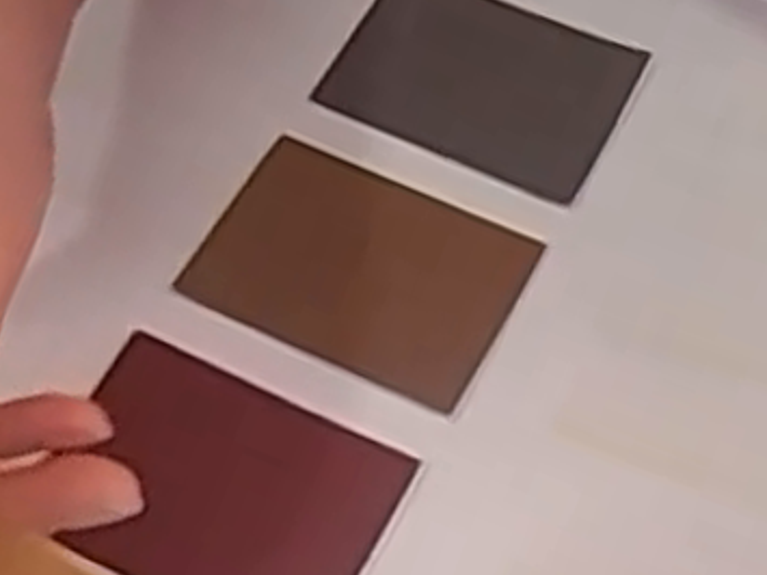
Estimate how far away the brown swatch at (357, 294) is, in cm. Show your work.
Endpoints: (222, 214), (498, 337)
Real size ≈ 6.7 cm
Size in the image = √((498 − 222)² + (337 − 214)²) = 302 px
Focal length ≈ 1530 px
Distance from the camera = focal length × real size / size in the image = 1530 × 6.7 / 302 = 33.9 cm
